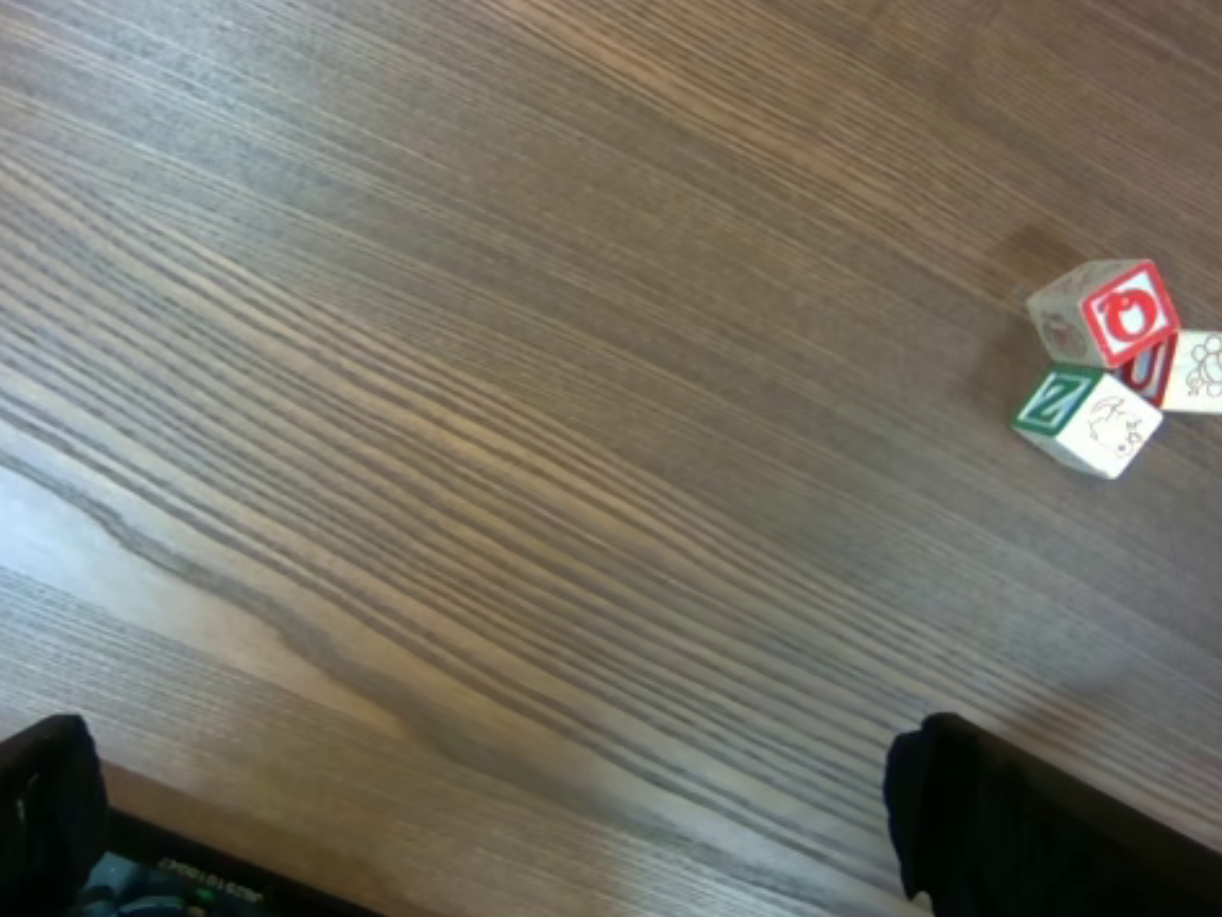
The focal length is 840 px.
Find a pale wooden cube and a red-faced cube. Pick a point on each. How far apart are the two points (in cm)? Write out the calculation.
Pale wooden cube: pixel (1086, 420), depth ≈ 30.8 cm
Red-faced cube: pixel (1104, 314), depth ≈ 30.1 cm
Offset in the image plane ≈ 3.8 cm
Depth offset = 30.8 - 30.1 = 0.7 cm
Total distance = √(offset in the image plane² + depth offset²) = √(3.8² + 0.7²) = 3.9 cm
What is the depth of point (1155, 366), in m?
0.307
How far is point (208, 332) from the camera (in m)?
0.318
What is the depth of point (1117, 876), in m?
0.065
